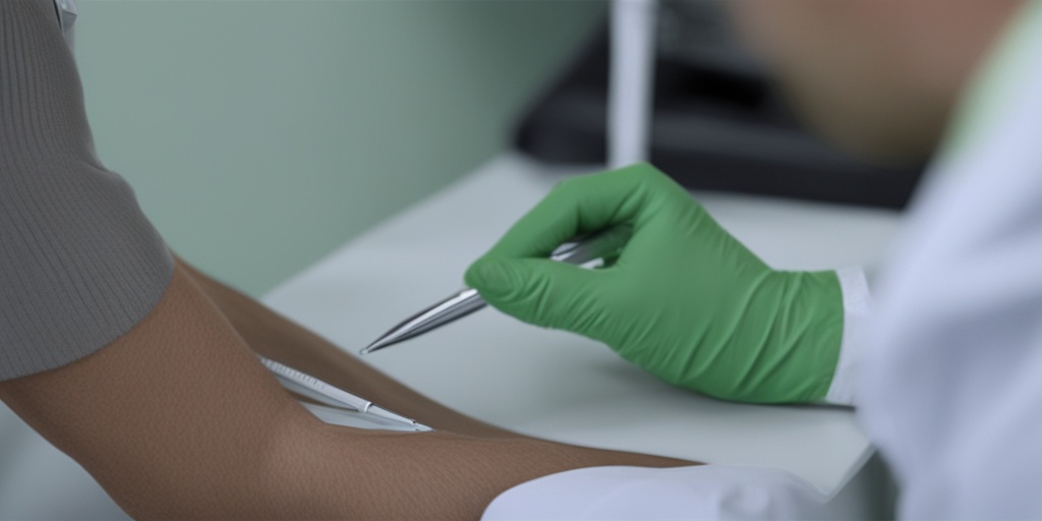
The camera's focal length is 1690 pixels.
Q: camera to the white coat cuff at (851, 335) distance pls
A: About 82.6 centimeters from the camera.
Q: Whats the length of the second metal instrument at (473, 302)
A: About 14.4 centimeters, I think.
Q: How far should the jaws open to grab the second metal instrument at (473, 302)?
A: Best guess: 0.9 centimeters.
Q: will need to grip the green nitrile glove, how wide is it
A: Looks like 8.3 centimeters.
